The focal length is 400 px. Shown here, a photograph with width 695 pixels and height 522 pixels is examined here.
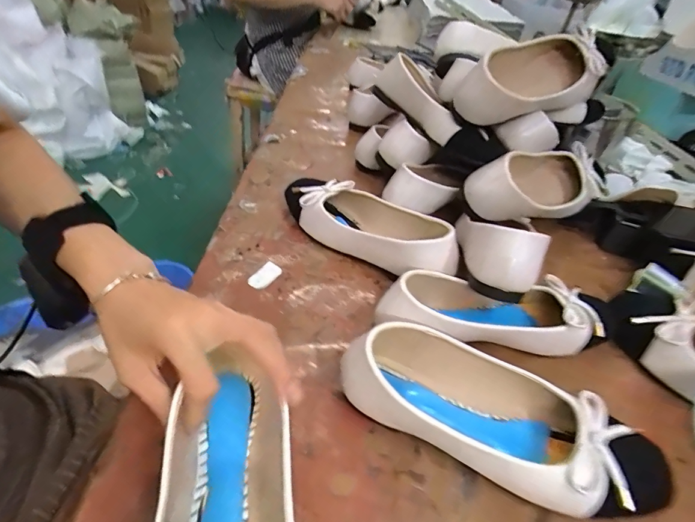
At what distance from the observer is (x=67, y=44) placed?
1.927 metres

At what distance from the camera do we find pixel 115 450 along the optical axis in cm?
27.1

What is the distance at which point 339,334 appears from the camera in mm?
377

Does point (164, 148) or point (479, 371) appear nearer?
point (479, 371)

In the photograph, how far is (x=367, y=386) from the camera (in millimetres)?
281

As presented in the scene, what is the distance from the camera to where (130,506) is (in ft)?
0.821

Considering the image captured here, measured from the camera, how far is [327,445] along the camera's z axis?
29.6cm

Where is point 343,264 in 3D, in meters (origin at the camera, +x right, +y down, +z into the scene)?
(-0.004, 0.004, 0.452)

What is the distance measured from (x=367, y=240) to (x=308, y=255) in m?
0.077

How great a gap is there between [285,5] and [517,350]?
1.364m

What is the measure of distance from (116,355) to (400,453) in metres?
0.210

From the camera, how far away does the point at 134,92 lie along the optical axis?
86.07 inches

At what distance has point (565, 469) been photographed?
25.5 centimetres

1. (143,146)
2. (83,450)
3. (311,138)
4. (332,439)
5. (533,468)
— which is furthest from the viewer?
(143,146)

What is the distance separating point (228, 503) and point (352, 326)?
17.8cm

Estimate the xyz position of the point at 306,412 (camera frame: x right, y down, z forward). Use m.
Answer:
(-0.032, 0.120, 0.314)

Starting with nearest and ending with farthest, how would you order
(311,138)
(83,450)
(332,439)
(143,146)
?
(332,439)
(83,450)
(311,138)
(143,146)

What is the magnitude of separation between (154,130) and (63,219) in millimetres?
2226

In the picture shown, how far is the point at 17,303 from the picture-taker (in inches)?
41.40

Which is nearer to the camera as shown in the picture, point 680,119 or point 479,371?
point 479,371

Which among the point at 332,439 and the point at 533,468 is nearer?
the point at 533,468

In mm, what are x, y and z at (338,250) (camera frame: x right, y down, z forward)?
(-11, -12, 460)

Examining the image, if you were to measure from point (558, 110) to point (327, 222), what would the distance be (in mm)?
314
